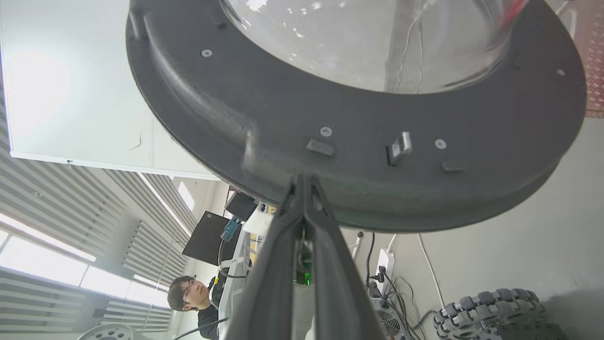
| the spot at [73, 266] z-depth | 245 centimeters |
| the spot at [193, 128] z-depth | 14 centimeters |
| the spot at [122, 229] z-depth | 305 centimeters |
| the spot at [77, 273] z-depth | 250 centimeters |
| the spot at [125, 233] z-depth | 310 centimeters |
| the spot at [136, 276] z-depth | 336 centimeters |
